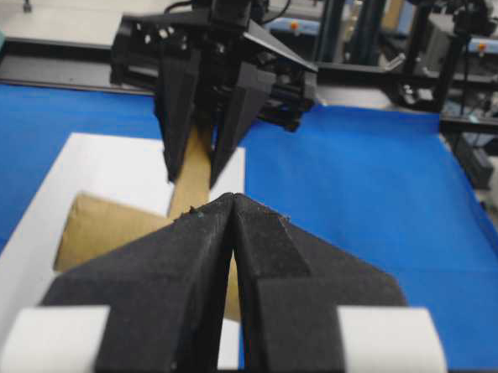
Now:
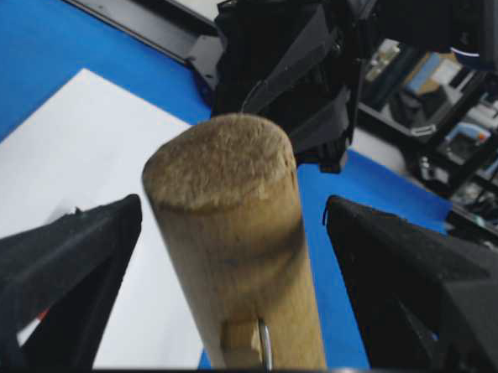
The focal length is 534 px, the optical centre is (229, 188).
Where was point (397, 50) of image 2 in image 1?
[360, 3]
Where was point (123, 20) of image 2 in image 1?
[93, 81]
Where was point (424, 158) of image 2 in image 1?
[406, 86]
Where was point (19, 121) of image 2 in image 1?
[33, 194]
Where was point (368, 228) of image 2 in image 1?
on the gripper
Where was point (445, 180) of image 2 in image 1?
[430, 97]
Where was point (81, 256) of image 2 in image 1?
on the gripper
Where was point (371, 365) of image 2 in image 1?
on the gripper
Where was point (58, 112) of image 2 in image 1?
[62, 175]
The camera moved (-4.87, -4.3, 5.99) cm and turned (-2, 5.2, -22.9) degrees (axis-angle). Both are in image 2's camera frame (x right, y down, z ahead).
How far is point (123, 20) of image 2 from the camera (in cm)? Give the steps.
In image 1: (93, 81)
Lens distortion: small
Without the rotation = (93, 81) rotated by (2, -5.2, 22.9) degrees = (98, 3)
Disparity in x = 98 - 123 = -25 px
Pixels from centre = 98 - 229 = -131 px
Depth = (focal length · move right - pixels from centre · move ahead) / disparity = (534 · (-4.87) - (-131) · 5.99) / (-25) = (-2600.58 - (-784.69)) / (-25) = -1815.89 / (-25) = 72.6 cm
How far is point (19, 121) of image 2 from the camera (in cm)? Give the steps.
In image 1: (33, 194)
Lens distortion: small
Without the rotation = (33, 194) rotated by (2, -5.2, 22.9) degrees = (-6, 86)
Disparity in y = 86 - 121 = -35 px
Pixels from centre = 86 - 188 = -102 px
Depth = (focal length · move down - pixels from centre · move ahead) / disparity = (534 · (-4.3) - (-102) · 5.99) / (-35) = (-2296.2 - (-610.98)) / (-35) = -1685.22 / (-35) = 48.1 cm
